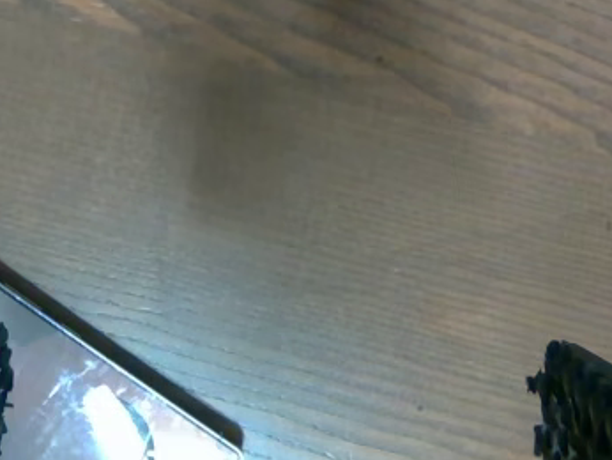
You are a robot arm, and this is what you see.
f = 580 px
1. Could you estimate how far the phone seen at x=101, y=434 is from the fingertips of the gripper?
~19 cm
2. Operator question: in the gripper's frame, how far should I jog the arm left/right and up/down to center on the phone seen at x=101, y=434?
left: 8 cm; down: 14 cm
